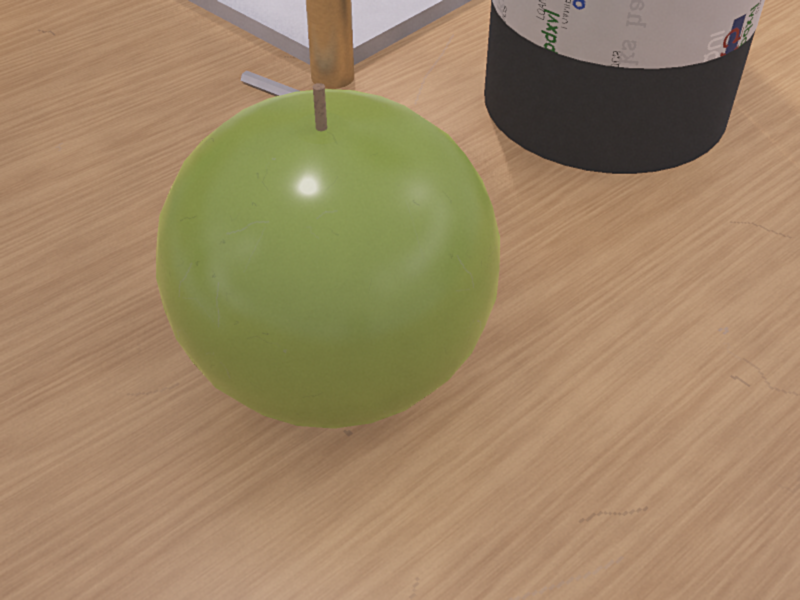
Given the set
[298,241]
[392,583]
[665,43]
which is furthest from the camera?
[665,43]

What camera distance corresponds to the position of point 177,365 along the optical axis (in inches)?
9.94

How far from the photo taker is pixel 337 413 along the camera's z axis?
0.207 meters

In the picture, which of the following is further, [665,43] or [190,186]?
[665,43]

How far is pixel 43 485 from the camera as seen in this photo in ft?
0.740

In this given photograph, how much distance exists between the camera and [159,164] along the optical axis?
1.034 ft

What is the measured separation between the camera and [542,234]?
0.953 feet

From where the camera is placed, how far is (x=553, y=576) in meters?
0.209

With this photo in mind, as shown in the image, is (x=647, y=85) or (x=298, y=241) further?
(x=647, y=85)

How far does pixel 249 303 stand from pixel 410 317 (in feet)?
0.108

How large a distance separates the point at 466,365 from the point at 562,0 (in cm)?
11.3

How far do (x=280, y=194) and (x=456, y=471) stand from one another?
83 millimetres

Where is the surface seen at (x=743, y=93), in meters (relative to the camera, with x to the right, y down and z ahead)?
(0.127, -0.076, 0.346)

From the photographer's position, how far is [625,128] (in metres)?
0.299

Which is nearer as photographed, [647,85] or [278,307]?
[278,307]

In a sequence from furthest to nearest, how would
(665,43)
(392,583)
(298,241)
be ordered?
(665,43) > (392,583) > (298,241)

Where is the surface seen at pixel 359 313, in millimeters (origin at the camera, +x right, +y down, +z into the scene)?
(-8, 3, 189)

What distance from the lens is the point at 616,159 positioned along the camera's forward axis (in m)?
0.308

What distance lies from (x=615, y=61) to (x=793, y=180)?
0.254 feet

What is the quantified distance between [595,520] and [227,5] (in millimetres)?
259

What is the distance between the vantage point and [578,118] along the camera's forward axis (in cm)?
30.1

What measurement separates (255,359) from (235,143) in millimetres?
47

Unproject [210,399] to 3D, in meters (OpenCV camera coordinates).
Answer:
(-0.049, 0.026, 0.244)
